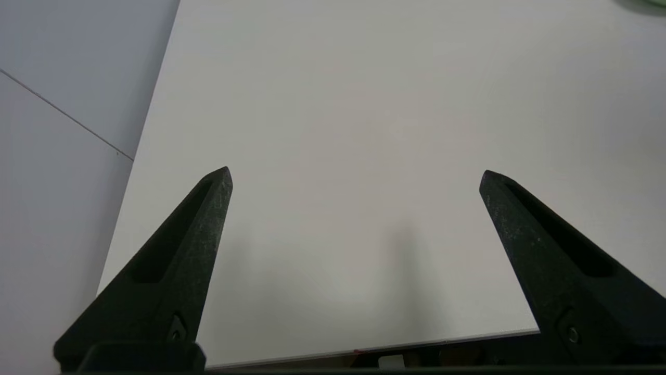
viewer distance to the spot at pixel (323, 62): 30.3 centimetres
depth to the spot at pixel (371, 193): 22.2 centimetres
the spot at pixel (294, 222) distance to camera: 23.0 centimetres
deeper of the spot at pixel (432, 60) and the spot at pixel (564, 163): The spot at pixel (432, 60)
